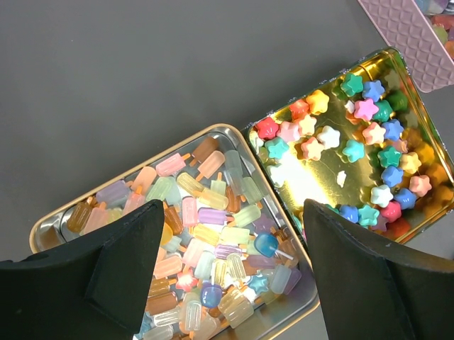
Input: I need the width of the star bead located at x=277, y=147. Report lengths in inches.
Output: 0.8in
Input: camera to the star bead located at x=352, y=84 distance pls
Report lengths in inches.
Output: 11.4in
